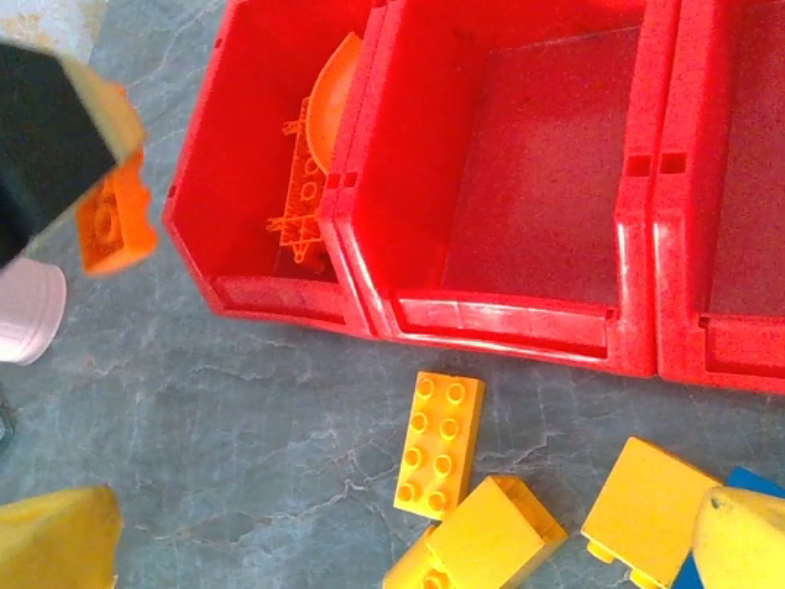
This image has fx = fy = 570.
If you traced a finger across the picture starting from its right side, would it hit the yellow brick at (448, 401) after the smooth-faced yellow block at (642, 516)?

yes

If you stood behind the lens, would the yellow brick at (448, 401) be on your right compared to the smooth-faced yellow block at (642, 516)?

no

